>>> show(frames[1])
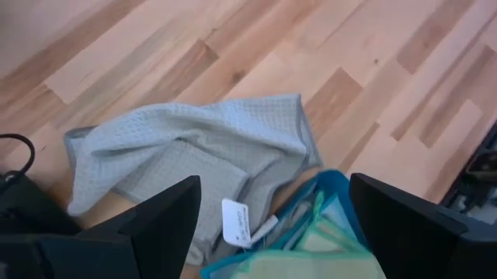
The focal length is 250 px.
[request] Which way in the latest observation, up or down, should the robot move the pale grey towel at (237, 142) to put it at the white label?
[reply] down
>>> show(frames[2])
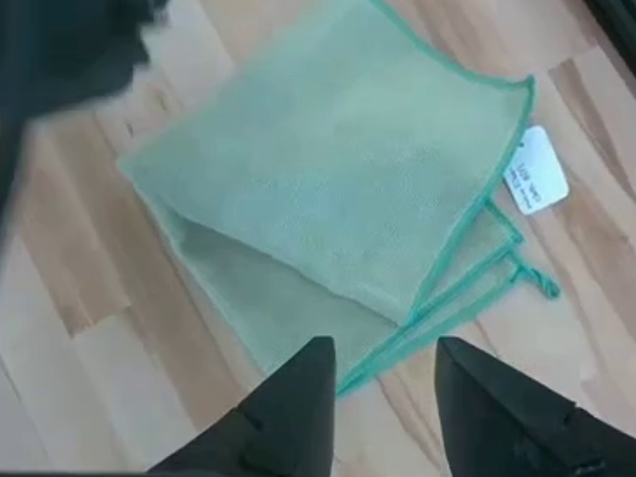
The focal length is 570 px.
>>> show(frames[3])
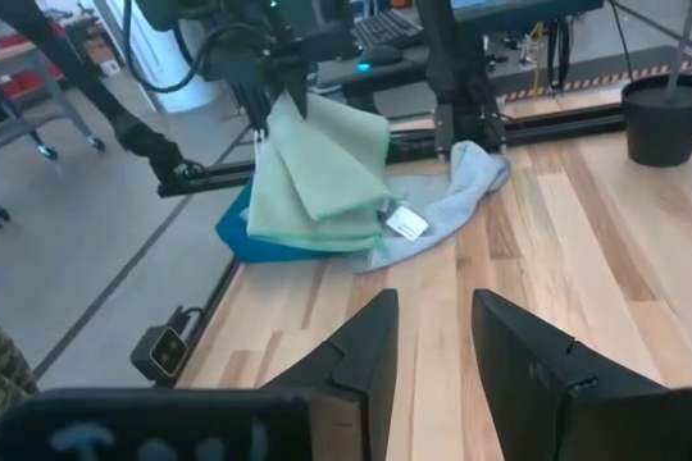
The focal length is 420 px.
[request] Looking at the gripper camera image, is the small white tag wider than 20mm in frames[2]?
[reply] yes
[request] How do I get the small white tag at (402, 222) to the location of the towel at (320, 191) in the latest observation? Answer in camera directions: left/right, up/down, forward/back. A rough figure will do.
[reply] left: 102mm, then up: 36mm, then back: 54mm
